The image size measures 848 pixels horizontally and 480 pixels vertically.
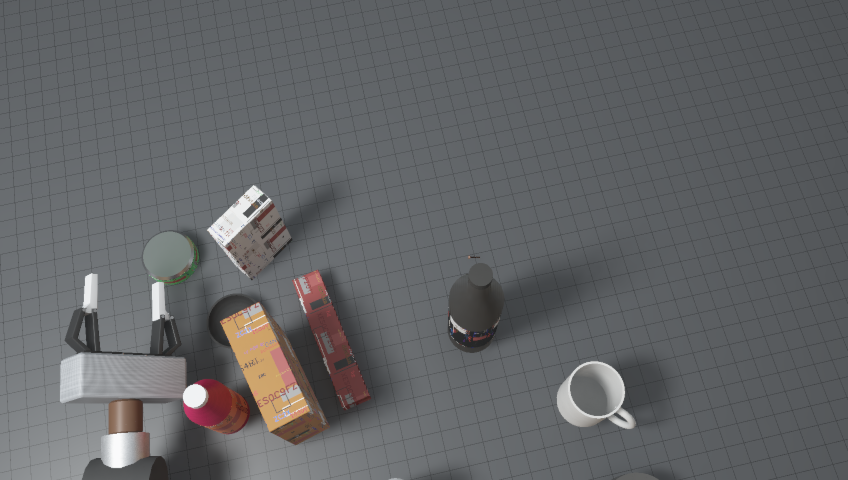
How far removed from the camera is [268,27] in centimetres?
146.0

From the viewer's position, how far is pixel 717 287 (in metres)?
1.283

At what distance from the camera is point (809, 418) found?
3.979 ft

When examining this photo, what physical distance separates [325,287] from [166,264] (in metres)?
0.259

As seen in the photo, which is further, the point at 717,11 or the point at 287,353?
the point at 717,11

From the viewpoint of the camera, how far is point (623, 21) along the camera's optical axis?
4.759 ft

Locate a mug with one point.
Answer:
(593, 396)

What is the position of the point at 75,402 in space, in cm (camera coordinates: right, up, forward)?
(-46.5, -21.7, 106.5)

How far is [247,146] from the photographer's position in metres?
1.381

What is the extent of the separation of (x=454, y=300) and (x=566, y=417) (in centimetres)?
28.4

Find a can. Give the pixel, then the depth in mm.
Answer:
(170, 257), 1279 mm

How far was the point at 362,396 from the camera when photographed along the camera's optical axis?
1.199 m

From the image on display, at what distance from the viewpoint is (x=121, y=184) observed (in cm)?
136.1

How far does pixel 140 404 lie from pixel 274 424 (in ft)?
0.682

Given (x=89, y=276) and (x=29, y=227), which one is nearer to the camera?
(x=89, y=276)

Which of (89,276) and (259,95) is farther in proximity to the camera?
(259,95)

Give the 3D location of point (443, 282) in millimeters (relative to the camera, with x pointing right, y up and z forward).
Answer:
(32, -69, 1294)

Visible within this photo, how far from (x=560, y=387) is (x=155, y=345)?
604mm

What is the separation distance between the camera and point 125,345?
1.269 metres
